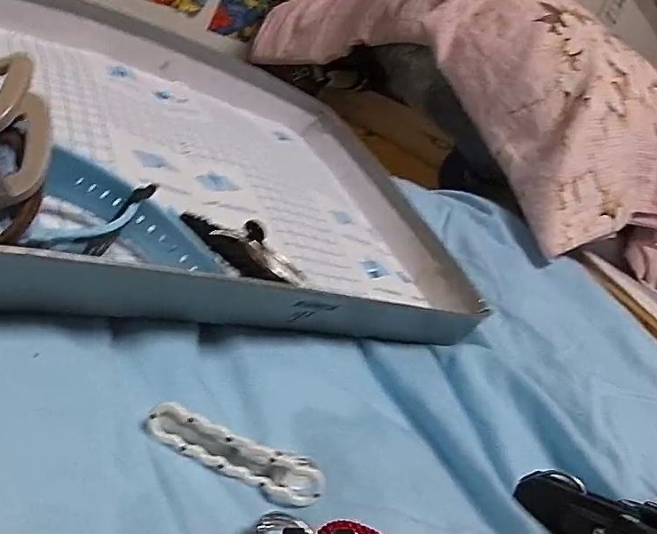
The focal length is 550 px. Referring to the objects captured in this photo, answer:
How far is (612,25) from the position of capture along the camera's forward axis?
1.39 metres

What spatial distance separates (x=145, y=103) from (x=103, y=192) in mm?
151

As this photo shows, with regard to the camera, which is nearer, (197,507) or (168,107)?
(197,507)

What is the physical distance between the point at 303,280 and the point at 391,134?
0.66 metres

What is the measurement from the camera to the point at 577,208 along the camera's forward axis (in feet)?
1.75

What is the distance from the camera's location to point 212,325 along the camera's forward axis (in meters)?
0.21

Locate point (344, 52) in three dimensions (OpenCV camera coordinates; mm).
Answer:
(28, -362, 868)

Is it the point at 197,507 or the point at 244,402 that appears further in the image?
the point at 244,402

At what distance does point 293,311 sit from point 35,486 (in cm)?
13.8

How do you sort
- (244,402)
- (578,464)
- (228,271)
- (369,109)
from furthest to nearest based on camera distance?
(369,109) > (578,464) > (228,271) > (244,402)

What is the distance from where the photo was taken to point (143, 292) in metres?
0.18

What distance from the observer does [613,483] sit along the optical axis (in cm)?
23.9

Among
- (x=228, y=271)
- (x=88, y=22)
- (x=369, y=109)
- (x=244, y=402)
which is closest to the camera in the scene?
(x=244, y=402)

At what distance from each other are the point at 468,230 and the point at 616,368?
0.19 meters

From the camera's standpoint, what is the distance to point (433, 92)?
723 millimetres

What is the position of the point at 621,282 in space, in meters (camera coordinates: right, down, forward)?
(0.357, 0.000, 0.605)

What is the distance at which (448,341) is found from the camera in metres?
0.32

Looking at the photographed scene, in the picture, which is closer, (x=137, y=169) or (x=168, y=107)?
(x=137, y=169)

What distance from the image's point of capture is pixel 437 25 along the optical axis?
65.3 cm

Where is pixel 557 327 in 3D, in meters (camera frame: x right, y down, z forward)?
(0.172, 0.039, 0.386)

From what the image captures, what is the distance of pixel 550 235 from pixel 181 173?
0.37 metres

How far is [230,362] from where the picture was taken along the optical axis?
19.8 cm

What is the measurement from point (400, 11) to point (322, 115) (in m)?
0.38
